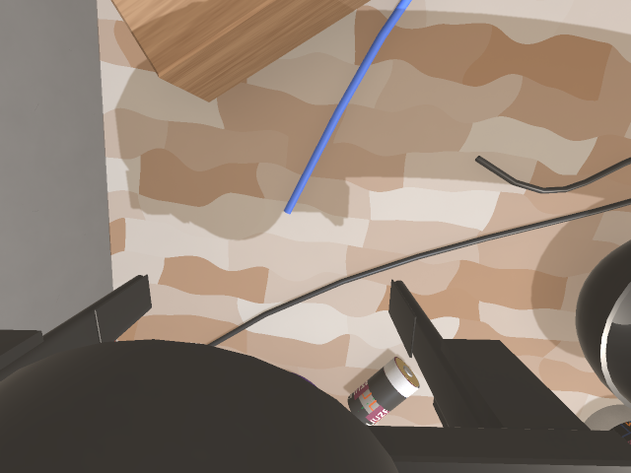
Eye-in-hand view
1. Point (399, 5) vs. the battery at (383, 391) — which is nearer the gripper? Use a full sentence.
Given point (399, 5) and the battery at (383, 391), the closer one to the gripper is the battery at (383, 391).
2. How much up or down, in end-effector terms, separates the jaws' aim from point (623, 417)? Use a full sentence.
In the eye-in-hand camera, the up/down gap between the gripper's aim and point (623, 417) is 14.2 centimetres down.
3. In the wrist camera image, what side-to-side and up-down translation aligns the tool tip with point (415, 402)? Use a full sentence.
To aim the arm at point (415, 402), jog it 10.0 centimetres right and 14.0 centimetres down.
